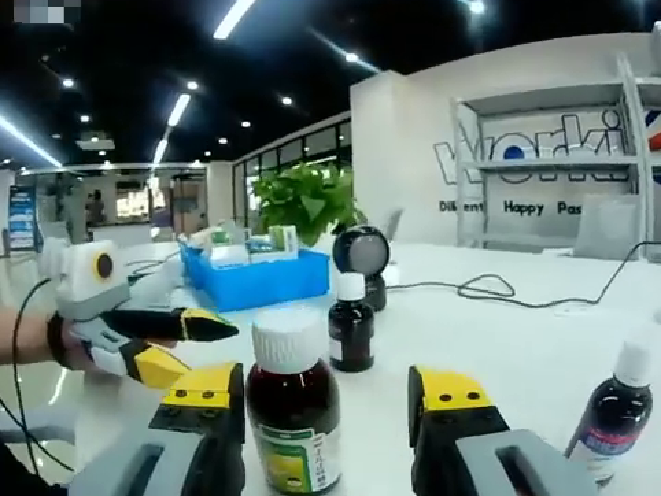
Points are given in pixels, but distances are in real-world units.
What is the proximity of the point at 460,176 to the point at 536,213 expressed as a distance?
808 mm

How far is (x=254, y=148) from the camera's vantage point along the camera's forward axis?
6.118m

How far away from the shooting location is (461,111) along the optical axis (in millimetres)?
2319

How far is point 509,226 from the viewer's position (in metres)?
2.292

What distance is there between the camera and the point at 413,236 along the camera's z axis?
313.5 centimetres

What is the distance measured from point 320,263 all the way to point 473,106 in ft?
7.802

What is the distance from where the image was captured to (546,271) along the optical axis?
58.7cm

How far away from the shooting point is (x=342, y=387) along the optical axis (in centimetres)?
25.4

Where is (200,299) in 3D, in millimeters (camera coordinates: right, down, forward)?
(-247, 101, 511)

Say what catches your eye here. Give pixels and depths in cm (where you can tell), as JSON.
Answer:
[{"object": "small dark bottle", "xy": [351, 324], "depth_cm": 27.6}, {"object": "brown medicine bottle", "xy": [292, 419], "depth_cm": 11.2}, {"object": "plant", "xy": [305, 202], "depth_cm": 77.3}, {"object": "black round scanner", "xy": [361, 255], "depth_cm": 44.9}, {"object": "blue tray", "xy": [235, 276], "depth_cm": 46.0}, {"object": "purple-labelled bottle", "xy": [612, 419]}]

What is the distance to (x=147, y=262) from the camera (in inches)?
33.72

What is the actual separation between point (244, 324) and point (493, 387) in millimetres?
337

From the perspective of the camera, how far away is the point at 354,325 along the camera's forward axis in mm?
276

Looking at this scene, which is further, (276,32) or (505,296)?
(276,32)

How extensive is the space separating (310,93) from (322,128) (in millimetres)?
928

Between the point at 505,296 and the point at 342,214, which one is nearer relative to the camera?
the point at 505,296

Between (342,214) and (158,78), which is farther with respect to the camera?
(158,78)

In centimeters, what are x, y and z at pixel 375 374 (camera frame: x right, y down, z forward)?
(4.4, 12.9, 27.3)
